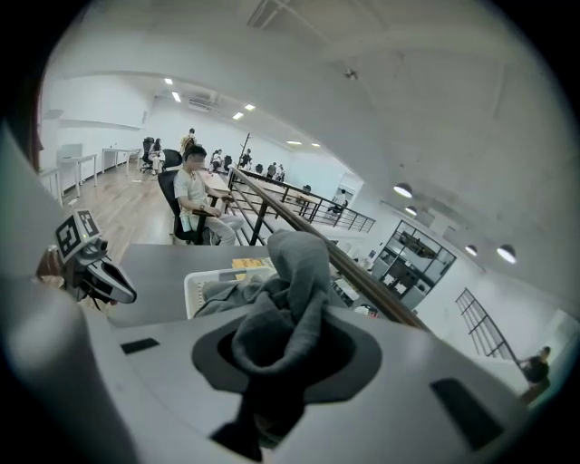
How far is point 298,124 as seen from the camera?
2.210 m

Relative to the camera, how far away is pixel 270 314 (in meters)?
0.085

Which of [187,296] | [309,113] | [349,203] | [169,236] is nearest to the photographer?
[187,296]

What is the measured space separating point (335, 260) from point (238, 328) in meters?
0.628

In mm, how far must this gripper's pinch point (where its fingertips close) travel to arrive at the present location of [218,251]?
712

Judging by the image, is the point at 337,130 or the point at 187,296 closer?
the point at 187,296

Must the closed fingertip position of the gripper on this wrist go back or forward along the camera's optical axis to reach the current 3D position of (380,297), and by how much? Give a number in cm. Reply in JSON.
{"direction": "forward", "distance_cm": 36.6}

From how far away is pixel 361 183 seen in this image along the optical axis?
15.619 ft

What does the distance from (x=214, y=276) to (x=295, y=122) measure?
9.563 ft

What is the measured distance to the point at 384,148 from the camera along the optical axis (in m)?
3.029

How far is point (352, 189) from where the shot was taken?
506.2cm

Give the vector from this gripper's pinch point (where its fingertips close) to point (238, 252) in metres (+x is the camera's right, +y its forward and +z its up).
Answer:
(-0.298, 0.666, -0.048)

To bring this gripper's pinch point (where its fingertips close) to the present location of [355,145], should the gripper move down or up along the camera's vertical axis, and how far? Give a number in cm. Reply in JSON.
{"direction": "up", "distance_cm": 228.8}

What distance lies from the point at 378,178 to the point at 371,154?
1.368 m

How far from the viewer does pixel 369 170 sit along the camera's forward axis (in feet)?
12.442

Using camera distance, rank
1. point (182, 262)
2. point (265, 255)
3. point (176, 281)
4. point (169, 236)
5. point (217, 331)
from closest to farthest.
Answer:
point (217, 331)
point (176, 281)
point (182, 262)
point (265, 255)
point (169, 236)

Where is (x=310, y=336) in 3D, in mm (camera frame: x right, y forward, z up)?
(13, 77, -66)

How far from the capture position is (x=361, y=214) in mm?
5530

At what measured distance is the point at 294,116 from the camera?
2.072 meters

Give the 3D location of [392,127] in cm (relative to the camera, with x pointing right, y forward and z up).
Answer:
(231.1, 220.2, 244.8)

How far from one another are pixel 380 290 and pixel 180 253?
0.921 m

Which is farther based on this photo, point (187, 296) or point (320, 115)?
point (320, 115)

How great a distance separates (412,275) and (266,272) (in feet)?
24.882

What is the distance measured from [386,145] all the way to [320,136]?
6.755 feet

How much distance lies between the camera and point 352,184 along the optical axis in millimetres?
5026

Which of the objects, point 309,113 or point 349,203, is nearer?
point 309,113

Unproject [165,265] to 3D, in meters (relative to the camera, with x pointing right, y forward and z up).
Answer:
(-0.548, 0.469, -0.131)
